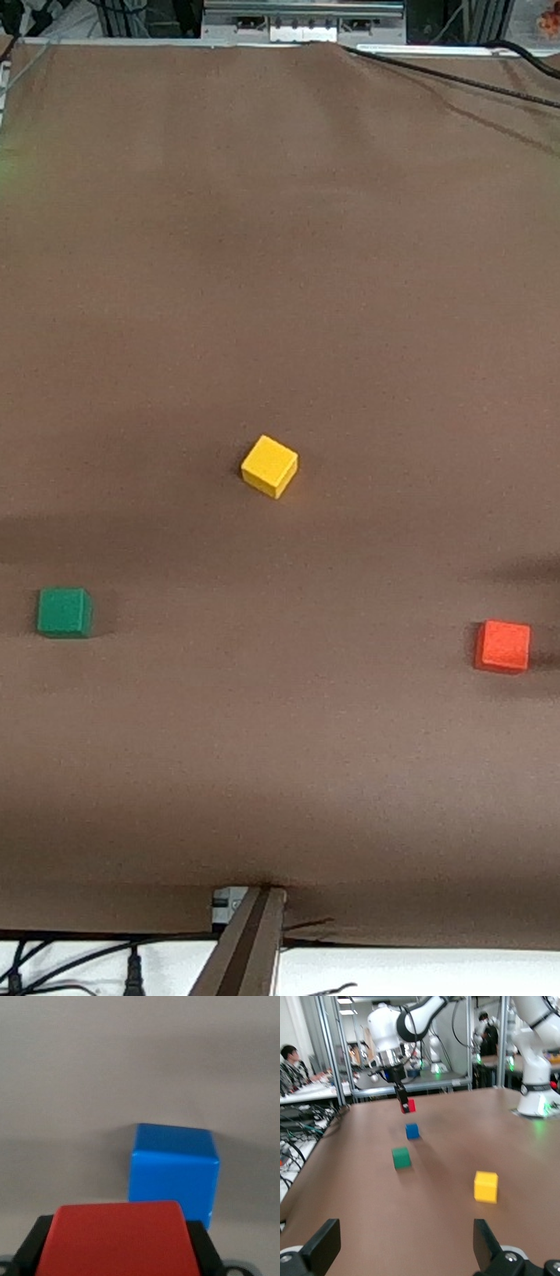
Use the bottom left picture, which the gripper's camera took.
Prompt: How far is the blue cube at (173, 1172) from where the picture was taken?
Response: 226mm.

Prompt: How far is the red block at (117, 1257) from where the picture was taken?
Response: 126mm.

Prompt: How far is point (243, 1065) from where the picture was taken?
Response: 247mm.

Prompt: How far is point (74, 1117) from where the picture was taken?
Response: 267mm.

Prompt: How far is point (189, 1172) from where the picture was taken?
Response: 225mm.

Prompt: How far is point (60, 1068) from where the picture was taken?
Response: 254mm.

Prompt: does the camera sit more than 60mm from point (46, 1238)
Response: Yep.

